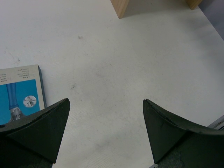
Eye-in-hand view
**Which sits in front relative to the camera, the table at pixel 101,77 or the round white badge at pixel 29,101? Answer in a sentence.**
Comparing the table at pixel 101,77 with the round white badge at pixel 29,101, the nearer to the camera is the round white badge.

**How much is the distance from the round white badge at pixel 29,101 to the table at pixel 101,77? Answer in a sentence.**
The estimated distance from the table at pixel 101,77 to the round white badge at pixel 29,101 is 20.2 centimetres.

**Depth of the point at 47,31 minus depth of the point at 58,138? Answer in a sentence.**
Relative to the point at 58,138, the point at 47,31 is further back by 31.1 centimetres.

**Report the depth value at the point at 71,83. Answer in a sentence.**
The range from the camera to the point at 71,83 is 39.4 centimetres.

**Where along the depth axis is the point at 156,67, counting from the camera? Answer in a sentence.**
The camera is separated from the point at 156,67 by 48.5 centimetres.

